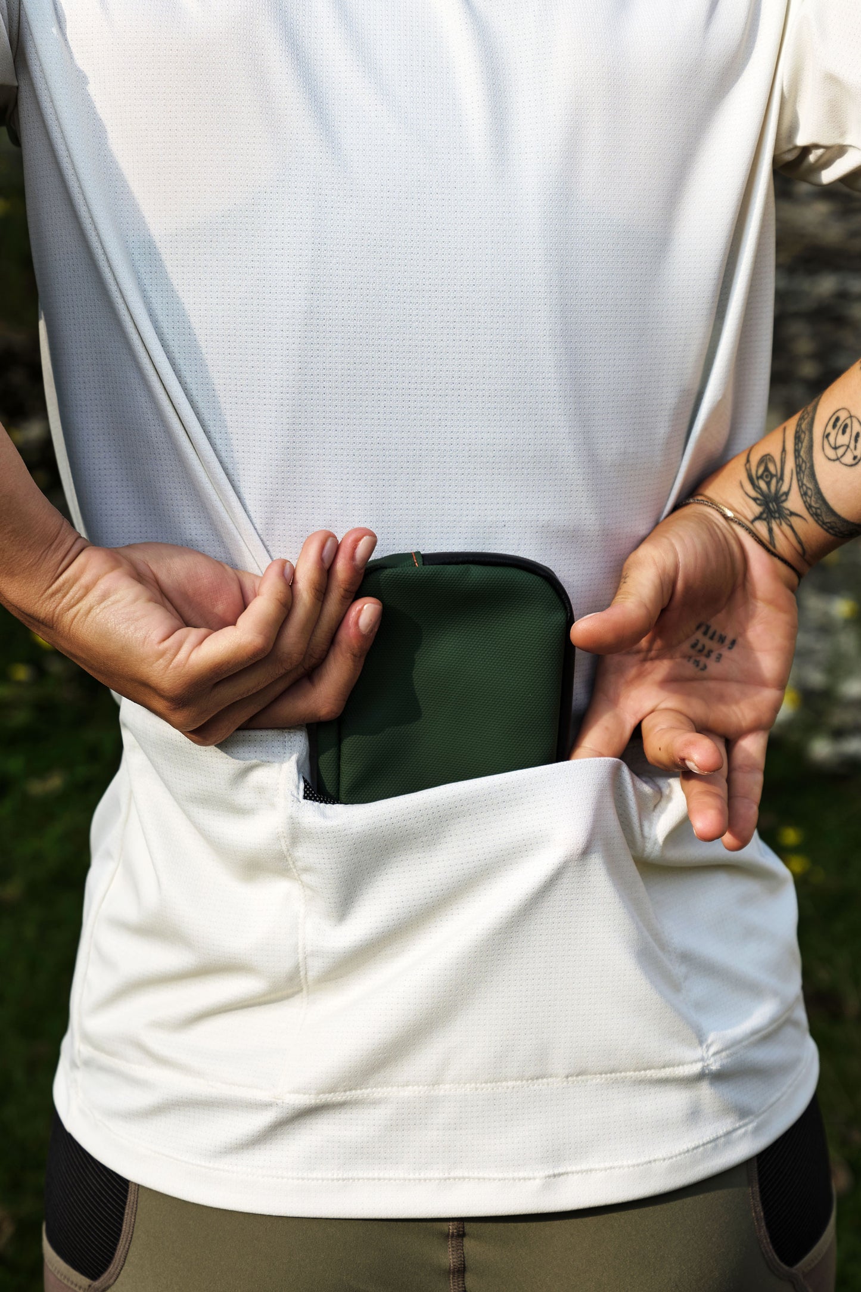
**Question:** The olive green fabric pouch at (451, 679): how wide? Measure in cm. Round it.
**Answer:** 11 centimetres

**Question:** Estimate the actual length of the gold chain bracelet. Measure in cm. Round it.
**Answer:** 6 centimetres

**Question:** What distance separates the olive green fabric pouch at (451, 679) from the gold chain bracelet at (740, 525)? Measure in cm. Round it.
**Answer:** 17 centimetres

